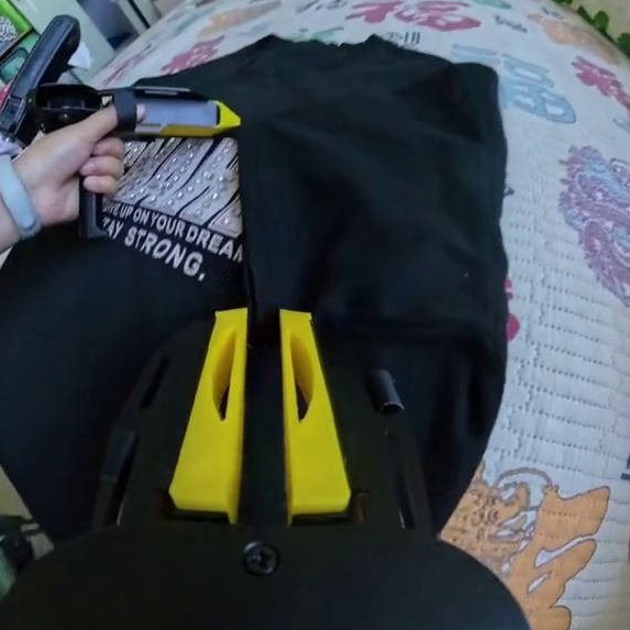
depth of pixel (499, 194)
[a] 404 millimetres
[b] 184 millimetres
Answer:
b
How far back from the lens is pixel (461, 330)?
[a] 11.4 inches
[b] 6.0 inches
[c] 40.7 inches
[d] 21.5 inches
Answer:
b
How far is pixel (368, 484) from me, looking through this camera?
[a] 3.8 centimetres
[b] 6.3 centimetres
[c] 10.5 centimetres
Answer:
b
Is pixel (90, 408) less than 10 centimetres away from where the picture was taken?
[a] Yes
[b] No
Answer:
b
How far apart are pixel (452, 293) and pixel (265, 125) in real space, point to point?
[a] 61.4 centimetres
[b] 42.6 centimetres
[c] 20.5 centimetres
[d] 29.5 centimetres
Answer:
c
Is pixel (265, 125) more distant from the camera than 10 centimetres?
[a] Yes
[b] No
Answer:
a
